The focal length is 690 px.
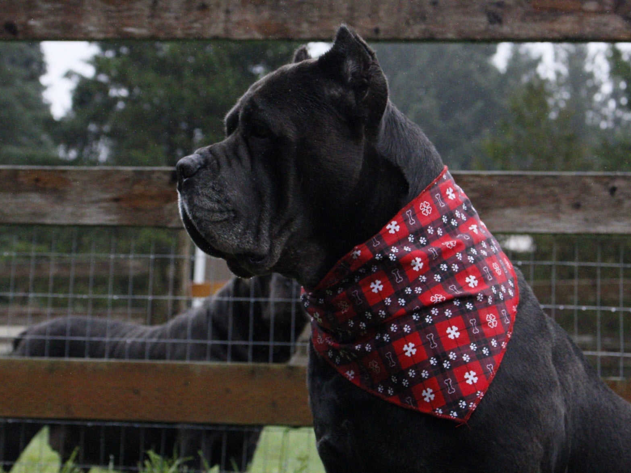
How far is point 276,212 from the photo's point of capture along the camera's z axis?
202 centimetres

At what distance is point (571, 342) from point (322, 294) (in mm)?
836

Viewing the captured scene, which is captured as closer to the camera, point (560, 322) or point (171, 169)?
point (171, 169)

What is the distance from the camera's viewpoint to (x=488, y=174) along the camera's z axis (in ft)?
9.40

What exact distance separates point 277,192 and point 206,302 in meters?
2.11

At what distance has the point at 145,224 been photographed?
118 inches

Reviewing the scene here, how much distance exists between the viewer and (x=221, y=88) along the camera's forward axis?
1341 cm

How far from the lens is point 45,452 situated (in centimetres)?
614

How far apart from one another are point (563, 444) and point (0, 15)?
9.11ft

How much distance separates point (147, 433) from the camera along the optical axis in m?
4.10

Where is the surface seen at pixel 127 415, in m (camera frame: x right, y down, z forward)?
(-0.83, 0.79, 3.06)

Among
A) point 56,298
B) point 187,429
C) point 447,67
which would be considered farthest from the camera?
point 447,67

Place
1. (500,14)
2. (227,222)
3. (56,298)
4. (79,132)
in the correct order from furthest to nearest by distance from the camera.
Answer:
(79,132) > (56,298) > (500,14) > (227,222)

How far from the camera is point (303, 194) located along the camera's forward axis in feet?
6.59

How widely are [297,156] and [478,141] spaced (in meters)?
26.7

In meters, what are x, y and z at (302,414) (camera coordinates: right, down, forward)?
(-0.06, 0.78, 3.01)

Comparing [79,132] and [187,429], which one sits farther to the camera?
[79,132]

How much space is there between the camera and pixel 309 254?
211 centimetres

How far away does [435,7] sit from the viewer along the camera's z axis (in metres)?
2.83

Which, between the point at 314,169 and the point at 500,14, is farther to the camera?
the point at 500,14

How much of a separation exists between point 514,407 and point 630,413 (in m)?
0.58

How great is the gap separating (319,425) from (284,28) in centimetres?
166

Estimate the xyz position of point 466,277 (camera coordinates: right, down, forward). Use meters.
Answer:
(0.44, 0.12, 1.98)
